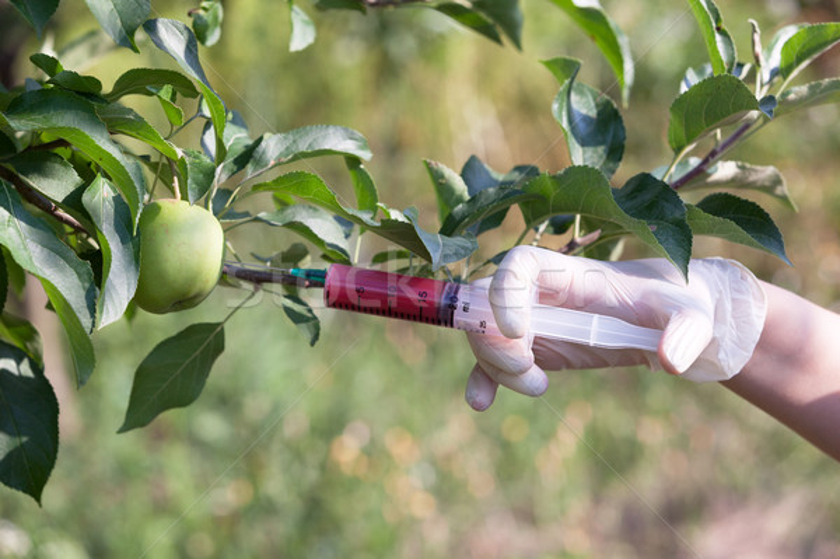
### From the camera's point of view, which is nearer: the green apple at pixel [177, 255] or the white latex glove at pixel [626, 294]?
the green apple

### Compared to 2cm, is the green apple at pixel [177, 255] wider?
yes

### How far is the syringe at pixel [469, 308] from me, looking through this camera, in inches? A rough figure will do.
23in

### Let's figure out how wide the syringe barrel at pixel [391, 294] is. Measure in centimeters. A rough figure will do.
2cm

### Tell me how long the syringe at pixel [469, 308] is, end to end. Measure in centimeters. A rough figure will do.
19cm

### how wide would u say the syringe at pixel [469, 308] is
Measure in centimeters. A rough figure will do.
2cm

